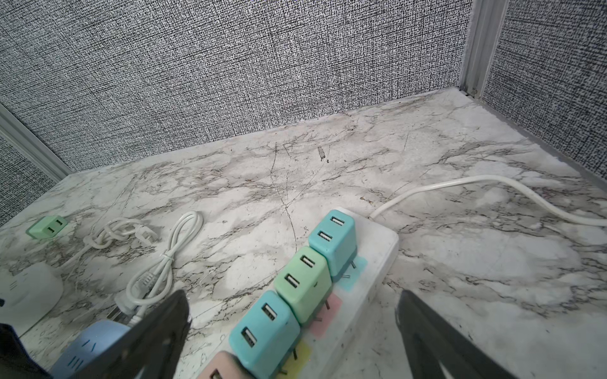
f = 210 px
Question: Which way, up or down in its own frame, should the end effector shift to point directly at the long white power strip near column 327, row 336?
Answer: down

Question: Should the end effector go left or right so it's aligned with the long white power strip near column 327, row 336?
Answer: right

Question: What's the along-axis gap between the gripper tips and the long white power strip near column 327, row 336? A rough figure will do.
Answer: 0.04 m

